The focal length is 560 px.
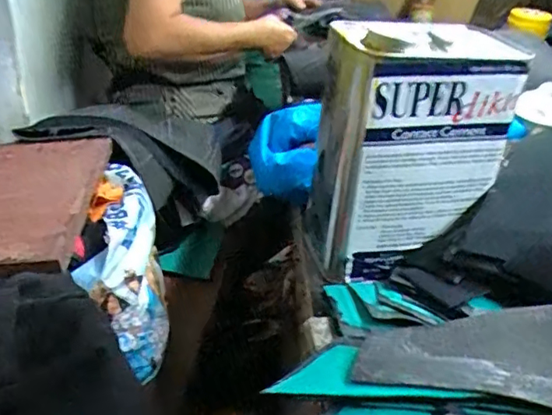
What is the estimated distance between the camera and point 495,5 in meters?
2.274

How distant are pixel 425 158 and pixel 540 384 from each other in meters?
0.212

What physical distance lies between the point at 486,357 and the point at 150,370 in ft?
1.460

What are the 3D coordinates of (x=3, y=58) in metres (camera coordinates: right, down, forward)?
(-0.406, -0.221, 0.834)

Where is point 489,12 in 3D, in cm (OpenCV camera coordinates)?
(86.6, -79.2, 227.1)

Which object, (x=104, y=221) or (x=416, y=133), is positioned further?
(x=104, y=221)

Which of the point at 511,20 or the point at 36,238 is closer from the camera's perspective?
the point at 36,238

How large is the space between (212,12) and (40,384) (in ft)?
3.224

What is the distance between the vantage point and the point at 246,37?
119.3cm

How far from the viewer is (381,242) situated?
0.534 meters

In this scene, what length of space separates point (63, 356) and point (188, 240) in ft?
1.506

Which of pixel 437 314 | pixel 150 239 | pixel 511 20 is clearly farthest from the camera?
pixel 511 20

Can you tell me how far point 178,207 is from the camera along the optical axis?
36.67 inches

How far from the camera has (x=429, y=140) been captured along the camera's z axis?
1.607 ft

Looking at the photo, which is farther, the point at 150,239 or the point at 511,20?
the point at 511,20

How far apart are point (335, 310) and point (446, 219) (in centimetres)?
14.7

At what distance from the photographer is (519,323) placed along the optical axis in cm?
40.2

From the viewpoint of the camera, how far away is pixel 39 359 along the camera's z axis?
1.679 ft

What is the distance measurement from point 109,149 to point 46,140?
0.354 ft

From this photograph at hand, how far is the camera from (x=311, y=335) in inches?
18.73

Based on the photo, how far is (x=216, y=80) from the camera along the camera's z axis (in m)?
1.234

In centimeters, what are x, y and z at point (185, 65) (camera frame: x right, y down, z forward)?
(-18.2, -28.5, 113.0)

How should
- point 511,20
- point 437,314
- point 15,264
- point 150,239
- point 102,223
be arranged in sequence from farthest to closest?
1. point 511,20
2. point 150,239
3. point 102,223
4. point 15,264
5. point 437,314
